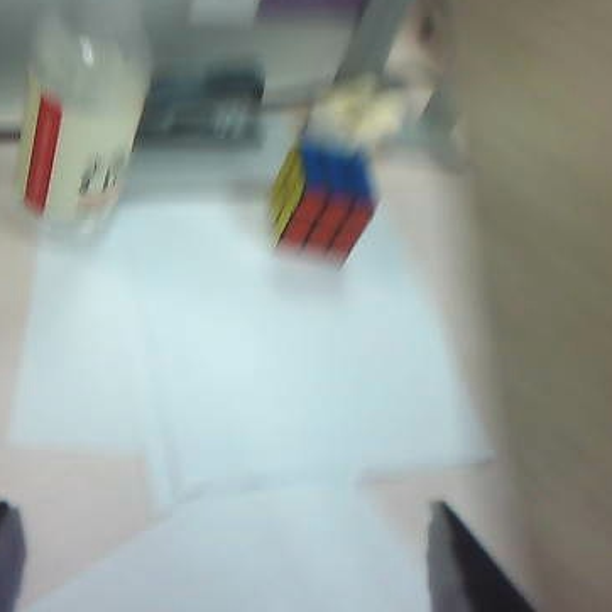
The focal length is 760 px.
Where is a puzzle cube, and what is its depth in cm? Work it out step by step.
Location: (323, 198)
Edges: (274, 187), (373, 213)
Span in the image = √((373 - 274)² + (213 - 187)²) = 102 px
Actual span ≈ 7.3 cm
Depth = focal length · actual span / span in the image = 760 · 7.3 / 102 = 54.4 cm
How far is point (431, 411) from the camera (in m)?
0.491
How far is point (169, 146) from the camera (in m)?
0.565
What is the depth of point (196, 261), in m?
0.502
